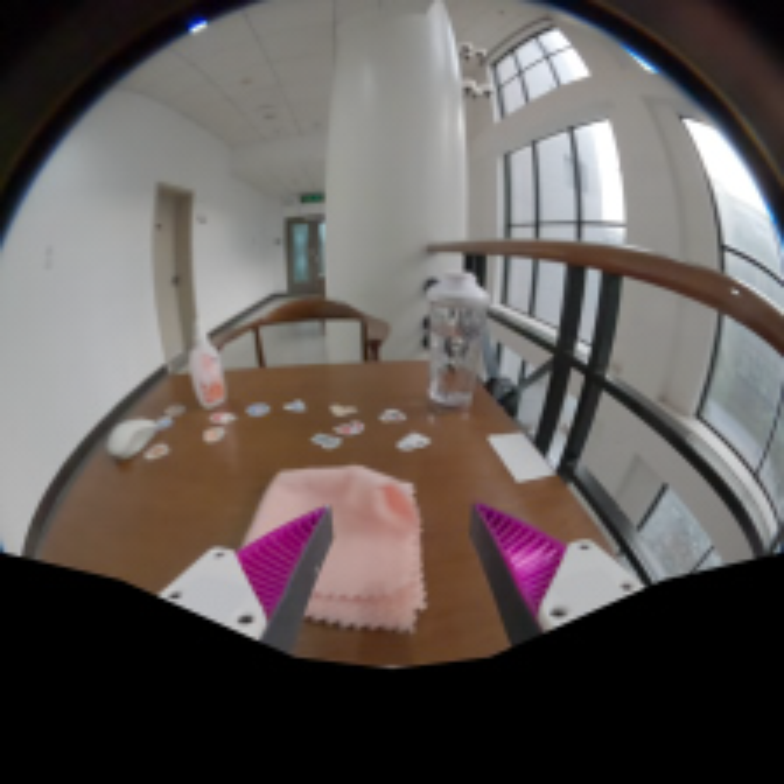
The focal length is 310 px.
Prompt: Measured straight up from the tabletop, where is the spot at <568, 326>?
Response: 12.8 cm

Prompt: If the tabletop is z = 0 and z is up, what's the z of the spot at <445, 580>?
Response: 0.0 cm

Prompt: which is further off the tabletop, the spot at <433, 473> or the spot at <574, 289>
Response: the spot at <574, 289>

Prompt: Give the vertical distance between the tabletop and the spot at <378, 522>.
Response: 2.6 cm

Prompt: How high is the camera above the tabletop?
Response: 23.0 cm

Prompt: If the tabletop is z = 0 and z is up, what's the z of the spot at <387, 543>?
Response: 1.8 cm

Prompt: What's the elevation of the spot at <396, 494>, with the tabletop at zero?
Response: 4.0 cm

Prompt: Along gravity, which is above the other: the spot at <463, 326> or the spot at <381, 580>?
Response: the spot at <463, 326>

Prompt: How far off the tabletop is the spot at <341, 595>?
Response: 1.6 cm

